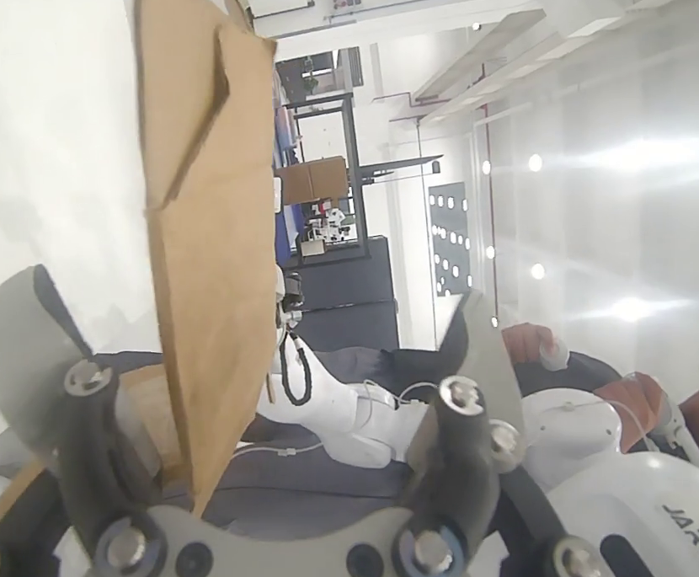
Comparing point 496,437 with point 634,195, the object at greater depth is point 634,195.
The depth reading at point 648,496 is 14.2 inches.
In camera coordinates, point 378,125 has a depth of 291.1 inches.
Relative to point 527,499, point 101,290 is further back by 13.6 inches.
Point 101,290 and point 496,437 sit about 18.4 inches from each other.
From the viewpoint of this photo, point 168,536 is 2.3 inches away.
